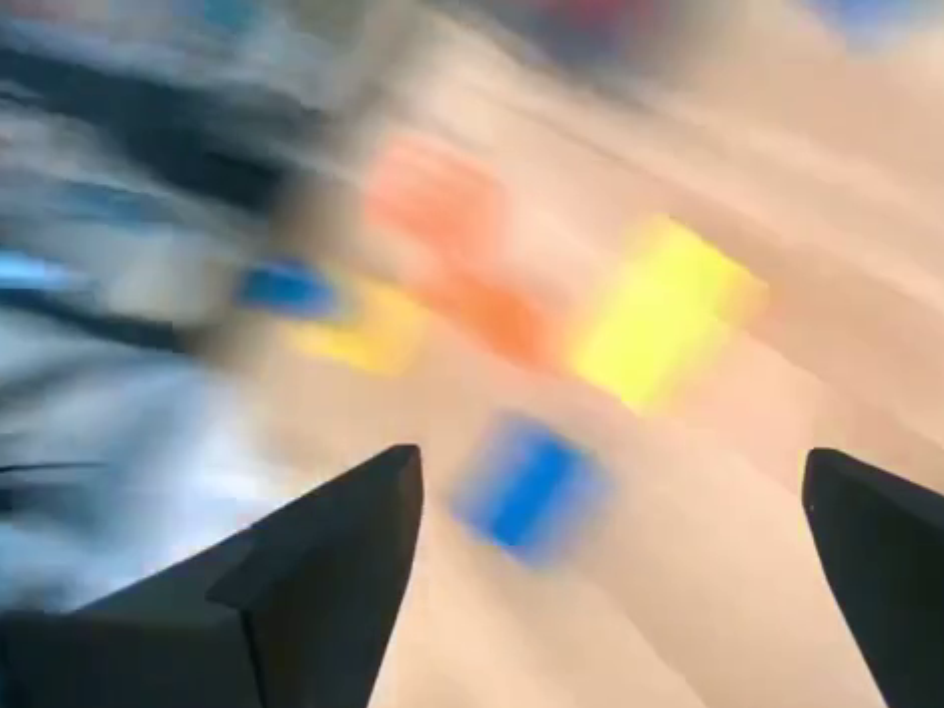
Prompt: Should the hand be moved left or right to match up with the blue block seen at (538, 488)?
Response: left

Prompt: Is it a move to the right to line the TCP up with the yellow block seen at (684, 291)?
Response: yes

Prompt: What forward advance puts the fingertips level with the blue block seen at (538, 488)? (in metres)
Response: 0.202 metres

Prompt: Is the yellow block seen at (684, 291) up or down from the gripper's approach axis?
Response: down

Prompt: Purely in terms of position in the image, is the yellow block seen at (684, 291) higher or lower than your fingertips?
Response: higher

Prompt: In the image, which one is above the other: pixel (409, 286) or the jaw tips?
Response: pixel (409, 286)

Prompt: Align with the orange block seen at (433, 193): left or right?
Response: left

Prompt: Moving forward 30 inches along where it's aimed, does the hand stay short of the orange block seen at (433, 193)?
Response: no

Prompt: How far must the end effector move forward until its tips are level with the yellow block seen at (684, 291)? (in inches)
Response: 8.6 inches

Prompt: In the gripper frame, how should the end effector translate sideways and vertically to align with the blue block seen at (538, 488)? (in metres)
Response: 0.020 metres left, 0.131 metres down

